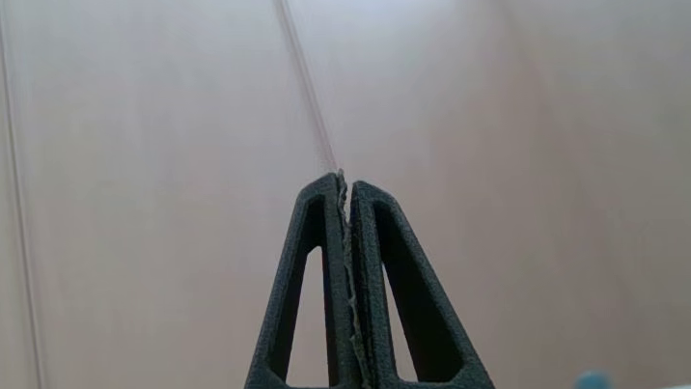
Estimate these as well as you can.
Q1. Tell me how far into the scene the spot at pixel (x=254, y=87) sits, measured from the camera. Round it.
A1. Roughly 37 in.

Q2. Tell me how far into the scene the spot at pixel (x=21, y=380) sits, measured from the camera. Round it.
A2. Roughly 28 in.

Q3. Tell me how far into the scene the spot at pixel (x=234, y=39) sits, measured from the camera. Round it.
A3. Roughly 39 in.

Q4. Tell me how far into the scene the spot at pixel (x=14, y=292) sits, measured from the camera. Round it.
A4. Roughly 29 in.

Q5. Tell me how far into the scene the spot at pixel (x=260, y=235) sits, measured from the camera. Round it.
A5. Roughly 34 in.

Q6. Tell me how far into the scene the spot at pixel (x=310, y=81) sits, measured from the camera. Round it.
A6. Roughly 39 in.

